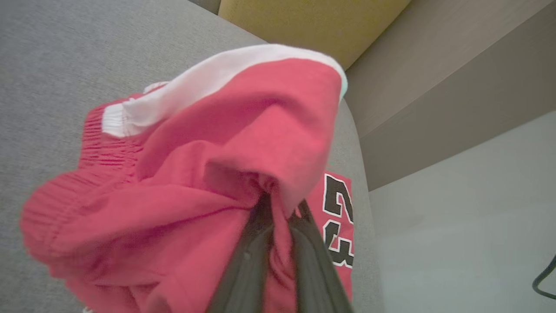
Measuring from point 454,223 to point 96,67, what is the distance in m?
0.654

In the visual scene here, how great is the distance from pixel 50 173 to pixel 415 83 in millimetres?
465

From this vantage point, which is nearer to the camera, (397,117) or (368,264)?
(368,264)

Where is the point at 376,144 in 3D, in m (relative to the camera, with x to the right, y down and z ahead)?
(0.207, -0.061, 0.450)

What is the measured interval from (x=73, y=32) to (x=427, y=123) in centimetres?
51.0

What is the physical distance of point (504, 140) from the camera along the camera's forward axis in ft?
1.344

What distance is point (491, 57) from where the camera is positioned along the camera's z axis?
0.906 ft

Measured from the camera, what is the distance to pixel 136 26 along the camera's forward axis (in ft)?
0.750

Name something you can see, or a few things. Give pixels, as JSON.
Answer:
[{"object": "garment", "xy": [216, 174]}]

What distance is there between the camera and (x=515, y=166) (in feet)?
1.281

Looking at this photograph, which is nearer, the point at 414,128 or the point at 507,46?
the point at 507,46

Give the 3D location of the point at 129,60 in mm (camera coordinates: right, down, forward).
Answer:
(-146, -111, 205)

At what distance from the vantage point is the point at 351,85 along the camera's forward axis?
483 millimetres

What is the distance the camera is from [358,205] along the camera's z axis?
31.1cm

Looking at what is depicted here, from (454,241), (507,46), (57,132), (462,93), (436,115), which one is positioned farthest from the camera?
(454,241)

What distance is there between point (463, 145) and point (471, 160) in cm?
4.2

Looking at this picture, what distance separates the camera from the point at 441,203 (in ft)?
1.624

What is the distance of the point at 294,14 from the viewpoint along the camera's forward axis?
376 mm
